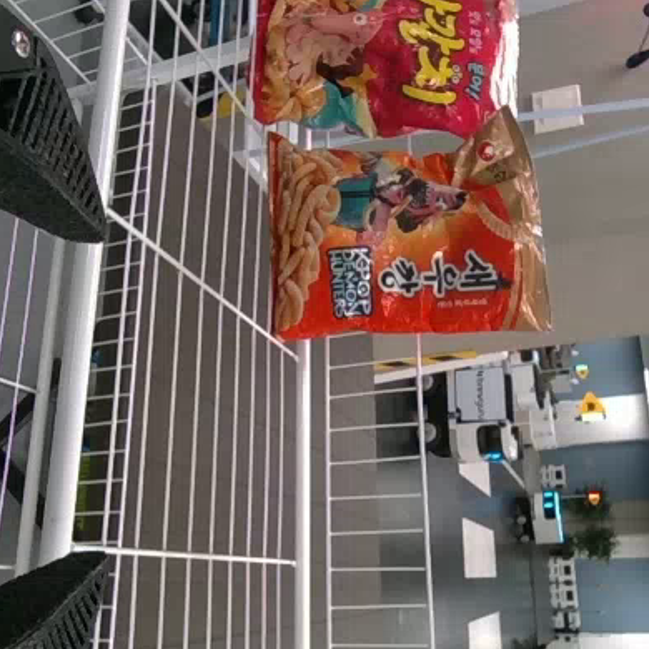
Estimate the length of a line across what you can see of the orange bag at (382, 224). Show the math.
Real span ≈ 20.0 cm
Endpoints: (271, 229), (540, 219)
Apparent span = √((540 − 271)² + (229 − 219)²) = 269 px
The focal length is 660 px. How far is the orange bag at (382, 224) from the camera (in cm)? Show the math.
Depth = focal length × real span / apparent span = 660 × 20.0 / 269 = 49.1 cm
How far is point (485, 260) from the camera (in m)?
0.472
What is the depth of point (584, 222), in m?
1.550
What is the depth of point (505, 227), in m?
0.468
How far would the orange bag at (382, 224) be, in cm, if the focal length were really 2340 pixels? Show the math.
Depth = focal length × real span / apparent span = 2340 × 20.0 / 269 = 174.0 cm
